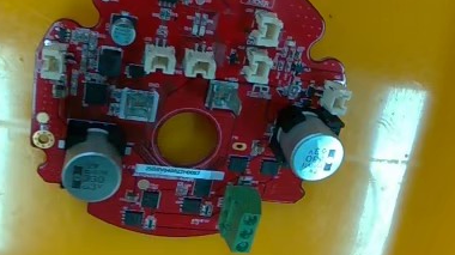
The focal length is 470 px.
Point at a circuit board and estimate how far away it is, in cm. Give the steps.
Location: (237, 46)
Edges: (41, 41), (275, 129)
Span in the image = sqrt((275 - 41)^2 + (129 - 41)^2) = 250 px
Actual span: about 7.3 cm
Depth = focal length * actual span / span in the image = 470 * 7.3 / 250 = 13.7 cm
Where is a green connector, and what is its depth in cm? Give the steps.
Location: (238, 219)
Edges: (231, 251), (247, 186)
Span in the image = sqrt((247 - 231)^2 + (251 - 186)^2) = 67 px
Actual span: about 2.1 cm
Depth = focal length * actual span / span in the image = 470 * 2.1 / 67 = 14.7 cm
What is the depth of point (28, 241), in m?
0.153
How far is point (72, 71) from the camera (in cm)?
12.9
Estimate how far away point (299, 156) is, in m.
0.131
